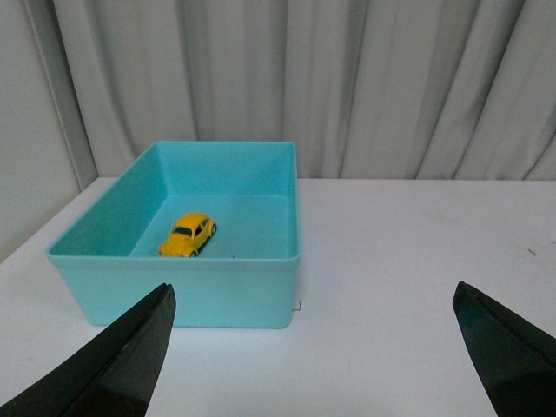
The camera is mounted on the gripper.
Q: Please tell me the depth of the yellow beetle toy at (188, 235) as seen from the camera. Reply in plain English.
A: Roughly 461 mm.
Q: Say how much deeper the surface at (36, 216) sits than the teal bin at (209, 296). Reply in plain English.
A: By about 184 mm.
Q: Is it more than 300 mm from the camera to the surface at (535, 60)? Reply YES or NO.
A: YES
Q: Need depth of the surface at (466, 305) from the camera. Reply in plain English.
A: Its depth is about 95 mm.
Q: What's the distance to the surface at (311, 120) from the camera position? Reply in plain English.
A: Roughly 613 mm from the viewpoint.
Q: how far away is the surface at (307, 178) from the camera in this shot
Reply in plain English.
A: The camera is 697 mm from the surface at (307, 178).
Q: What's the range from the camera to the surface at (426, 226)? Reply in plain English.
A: Estimated at 592 mm.
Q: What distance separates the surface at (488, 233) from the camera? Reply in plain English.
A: Depth: 573 mm.
